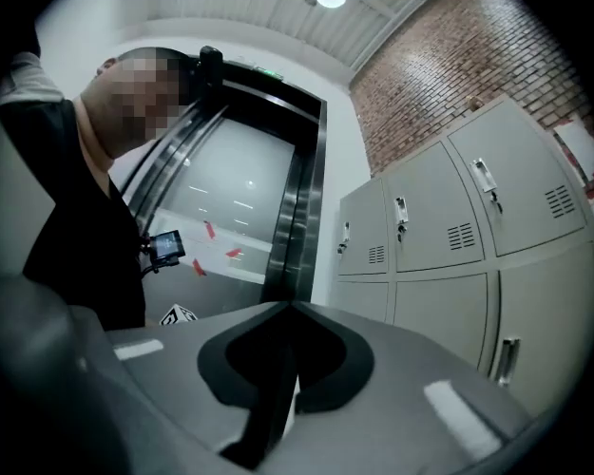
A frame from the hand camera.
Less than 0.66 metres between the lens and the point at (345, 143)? no
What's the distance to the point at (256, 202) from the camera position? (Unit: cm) about 85.6 centimetres
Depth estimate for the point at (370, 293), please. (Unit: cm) about 50.2 centimetres
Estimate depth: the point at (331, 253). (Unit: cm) about 77.5 centimetres
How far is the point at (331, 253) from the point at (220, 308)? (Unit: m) about 0.638 metres
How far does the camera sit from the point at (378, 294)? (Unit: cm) about 46.6 centimetres
